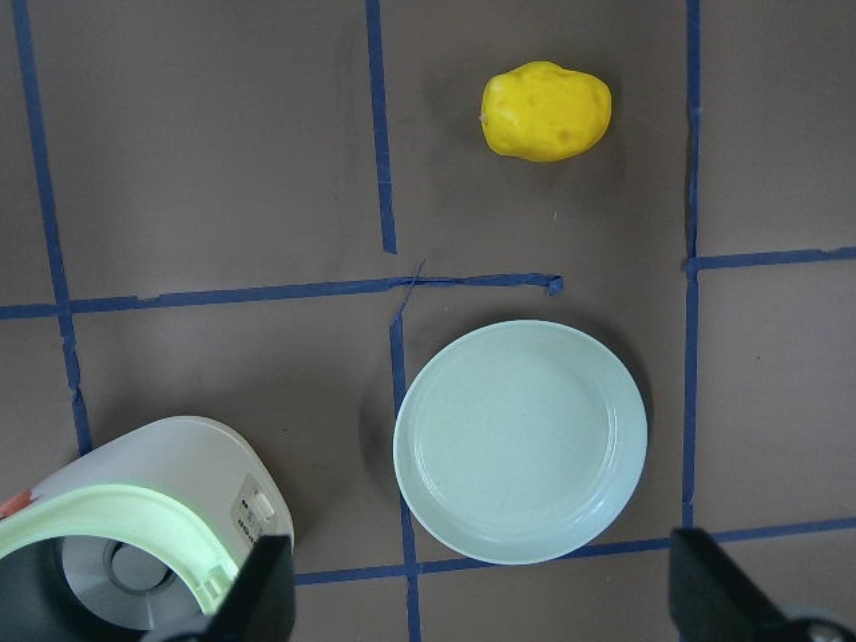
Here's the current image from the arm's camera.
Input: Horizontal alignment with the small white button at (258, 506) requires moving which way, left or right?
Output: left
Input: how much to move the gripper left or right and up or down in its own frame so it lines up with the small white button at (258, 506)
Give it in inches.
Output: left: 5.0in, then down: 3.4in
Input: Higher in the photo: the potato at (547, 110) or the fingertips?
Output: the potato at (547, 110)
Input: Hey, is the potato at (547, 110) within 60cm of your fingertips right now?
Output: yes
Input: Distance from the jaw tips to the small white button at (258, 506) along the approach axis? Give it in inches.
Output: 9.6in
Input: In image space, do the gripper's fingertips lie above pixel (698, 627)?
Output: yes
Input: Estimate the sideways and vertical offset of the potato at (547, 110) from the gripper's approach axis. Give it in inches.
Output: right: 2.5in, then up: 6.9in
